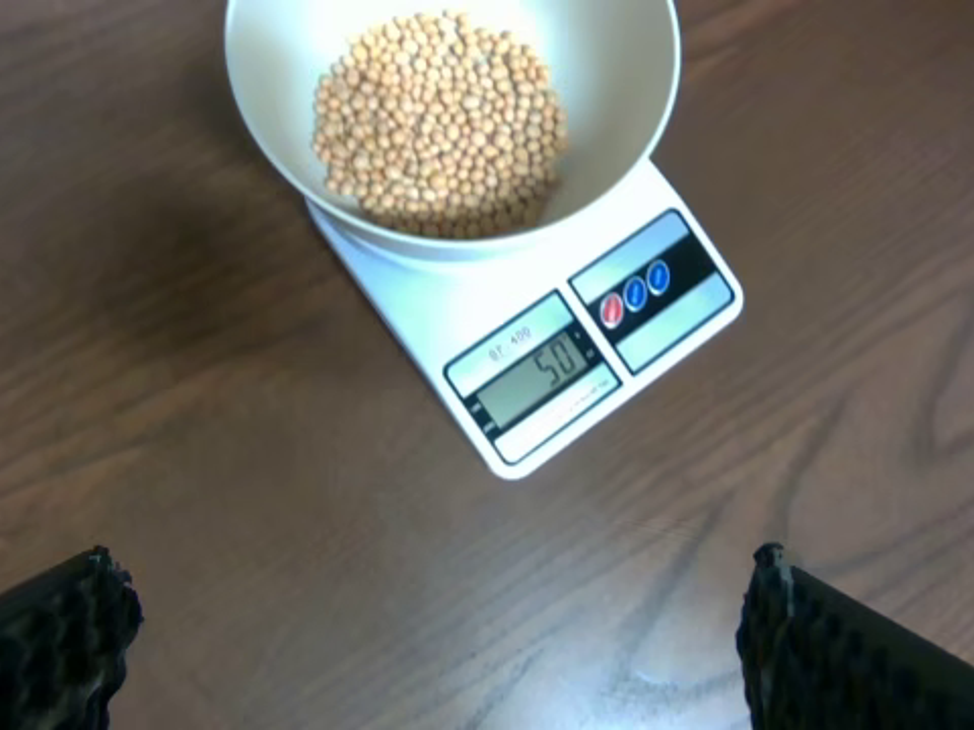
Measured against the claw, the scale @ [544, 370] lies right.
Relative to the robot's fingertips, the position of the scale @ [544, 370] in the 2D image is higher.
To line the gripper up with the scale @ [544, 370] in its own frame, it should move 5 centimeters to the right and 6 centimeters down.
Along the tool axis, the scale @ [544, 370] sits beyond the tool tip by 20 centimeters.
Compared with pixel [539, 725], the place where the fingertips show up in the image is higher.
